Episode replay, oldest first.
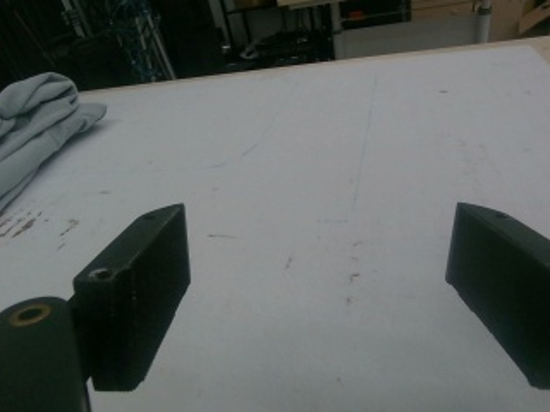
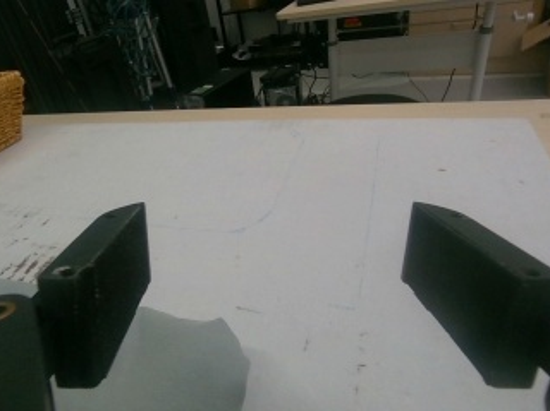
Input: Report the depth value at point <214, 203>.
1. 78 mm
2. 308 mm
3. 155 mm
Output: 2
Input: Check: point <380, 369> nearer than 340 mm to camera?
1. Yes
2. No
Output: 1
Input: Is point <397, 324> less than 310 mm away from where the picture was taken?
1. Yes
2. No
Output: 1
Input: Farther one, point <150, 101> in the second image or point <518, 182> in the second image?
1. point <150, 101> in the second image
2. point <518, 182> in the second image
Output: 1
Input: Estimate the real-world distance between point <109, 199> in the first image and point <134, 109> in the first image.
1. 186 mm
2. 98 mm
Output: 1
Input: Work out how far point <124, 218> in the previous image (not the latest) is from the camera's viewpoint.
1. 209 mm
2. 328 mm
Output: 1
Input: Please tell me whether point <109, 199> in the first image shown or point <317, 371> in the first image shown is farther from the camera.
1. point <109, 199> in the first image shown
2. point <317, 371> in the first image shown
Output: 1
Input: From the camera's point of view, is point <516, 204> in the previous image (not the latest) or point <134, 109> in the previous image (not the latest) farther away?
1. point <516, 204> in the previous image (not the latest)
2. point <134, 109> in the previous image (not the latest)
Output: 2
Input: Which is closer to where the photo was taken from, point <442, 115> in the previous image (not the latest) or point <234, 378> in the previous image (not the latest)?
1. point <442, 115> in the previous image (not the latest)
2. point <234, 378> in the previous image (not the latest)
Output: 2
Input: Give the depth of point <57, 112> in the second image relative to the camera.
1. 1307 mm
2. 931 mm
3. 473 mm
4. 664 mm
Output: 1
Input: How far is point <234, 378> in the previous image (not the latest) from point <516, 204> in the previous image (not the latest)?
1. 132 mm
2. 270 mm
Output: 1
